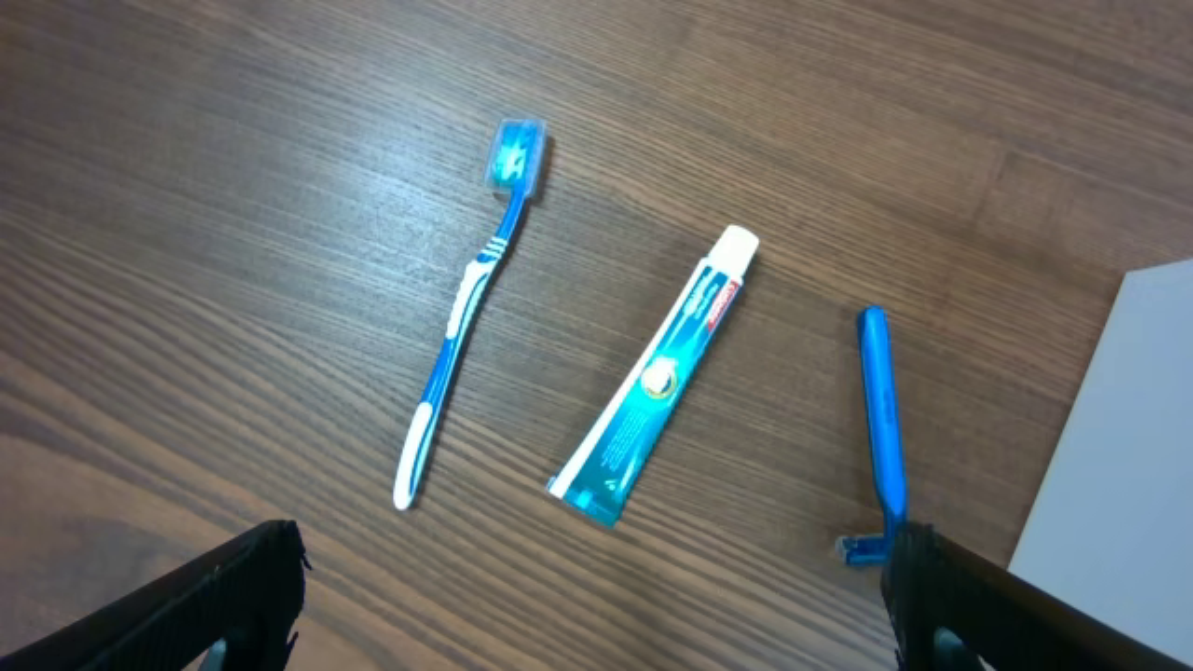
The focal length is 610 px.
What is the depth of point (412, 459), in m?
0.270
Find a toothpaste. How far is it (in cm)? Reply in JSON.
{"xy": [593, 481], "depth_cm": 26.9}
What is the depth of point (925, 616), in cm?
8.3
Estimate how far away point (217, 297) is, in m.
0.284
